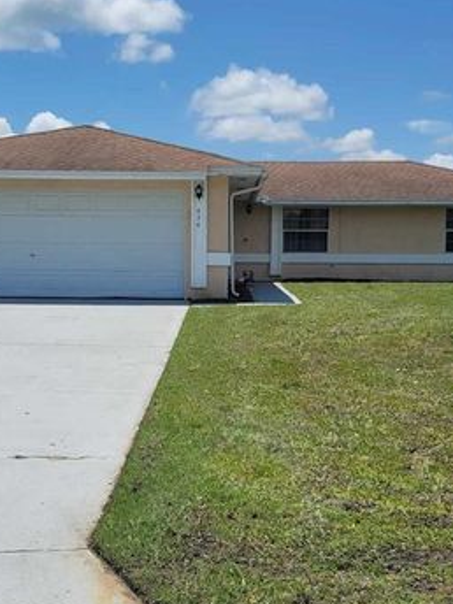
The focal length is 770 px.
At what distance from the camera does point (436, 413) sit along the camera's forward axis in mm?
6450

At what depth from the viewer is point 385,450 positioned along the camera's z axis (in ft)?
17.7

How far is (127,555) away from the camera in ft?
12.2

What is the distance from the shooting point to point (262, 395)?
23.4ft

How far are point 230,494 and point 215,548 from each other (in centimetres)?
73

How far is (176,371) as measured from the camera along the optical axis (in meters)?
8.43

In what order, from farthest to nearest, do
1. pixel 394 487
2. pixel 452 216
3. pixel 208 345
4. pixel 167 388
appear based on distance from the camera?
pixel 452 216 → pixel 208 345 → pixel 167 388 → pixel 394 487

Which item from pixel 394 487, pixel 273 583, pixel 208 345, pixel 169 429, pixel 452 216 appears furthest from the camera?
pixel 452 216

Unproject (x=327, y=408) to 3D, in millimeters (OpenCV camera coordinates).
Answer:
(873, 925, 6664)

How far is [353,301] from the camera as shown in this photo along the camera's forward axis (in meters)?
15.2

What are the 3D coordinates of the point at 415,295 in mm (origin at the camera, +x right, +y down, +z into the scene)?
(3846, -114, 15851)

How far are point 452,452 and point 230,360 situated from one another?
12.7 feet

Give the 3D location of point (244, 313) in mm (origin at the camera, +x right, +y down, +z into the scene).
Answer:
(324, 211, 13735)

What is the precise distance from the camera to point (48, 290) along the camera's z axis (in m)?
17.0

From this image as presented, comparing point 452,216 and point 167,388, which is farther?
point 452,216

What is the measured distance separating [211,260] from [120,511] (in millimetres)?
12554

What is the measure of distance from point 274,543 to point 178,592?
641 mm

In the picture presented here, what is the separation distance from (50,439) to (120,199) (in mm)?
11503

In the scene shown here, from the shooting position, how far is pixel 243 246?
2411 centimetres

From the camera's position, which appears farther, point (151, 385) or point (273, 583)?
point (151, 385)

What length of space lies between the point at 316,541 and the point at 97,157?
14378 mm

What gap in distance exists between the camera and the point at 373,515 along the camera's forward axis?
419 cm
